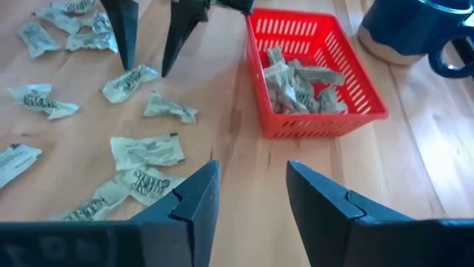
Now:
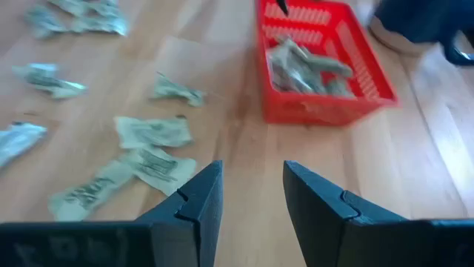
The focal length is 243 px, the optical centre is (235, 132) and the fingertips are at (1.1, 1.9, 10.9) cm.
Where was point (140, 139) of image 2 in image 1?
[134, 160]
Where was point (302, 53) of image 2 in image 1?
[294, 68]
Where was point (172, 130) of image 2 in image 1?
[166, 149]
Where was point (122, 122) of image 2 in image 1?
[117, 143]
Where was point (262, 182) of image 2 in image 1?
[253, 195]
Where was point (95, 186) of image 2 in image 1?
[92, 208]
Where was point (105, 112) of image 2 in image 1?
[99, 132]
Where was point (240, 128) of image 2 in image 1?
[231, 143]
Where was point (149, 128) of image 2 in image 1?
[143, 148]
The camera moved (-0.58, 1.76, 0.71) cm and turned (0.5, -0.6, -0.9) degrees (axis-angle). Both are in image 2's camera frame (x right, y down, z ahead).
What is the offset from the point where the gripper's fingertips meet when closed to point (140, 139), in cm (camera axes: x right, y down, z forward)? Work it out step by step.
Match in image 1: (134, 160)
Lens distortion: small
With the camera's turn undone = (134, 160) rotated by (-0.5, 0.6, 0.9) degrees = (136, 160)
Shift in y = 160 - 139 = 21 px
Pixels from centre = 160 - 132 = 28 px
Depth = (focal length * move down - pixels from centre * move ahead) / shift = (243 * 1.76 - 28 * 0.71) / 21 = (427.68 - 19.88) / 21 = 407.8 / 21 = 19.4 cm
Right of the camera = (x - centre x) * depth / focal length = (140 - 235) * 19.4 / 243 = -7.6 cm
Down from the camera = (y - centre y) * depth / focal length = (139 - 132) * 19.4 / 243 = 0.6 cm
From the fingertips = (right, down, depth) - fingertips = (-7.6, 0.6, 19.4) - (1.1, 1.9, 10.9) = (-8.7, -1.3, 8.5) cm
Between the fingers? no
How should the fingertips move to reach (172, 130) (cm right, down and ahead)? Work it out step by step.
Match in image 1: (166, 149)
Lens distortion: small
With the camera's turn undone = (166, 149) rotated by (-0.5, 0.6, 0.9) degrees = (168, 150)
Shift in y = 150 - 130 = 20 px
Pixels from centre = 150 - 132 = 18 px
Depth = (focal length * move down - pixels from centre * move ahead) / shift = (243 * 1.76 - 18 * 0.71) / 20 = (427.68 - 12.78) / 20 = 414.9 / 20 = 20.7 cm
Right of the camera = (x - centre x) * depth / focal length = (172 - 235) * 20.7 / 243 = -5.4 cm
Down from the camera = (y - centre y) * depth / focal length = (130 - 132) * 20.7 / 243 = -0.2 cm
From the fingertips = (right, down, depth) - fingertips = (-5.4, -0.2, 20.7) - (1.1, 1.9, 10.9) = (-6.5, -2.1, 9.8) cm
Between the fingers? no
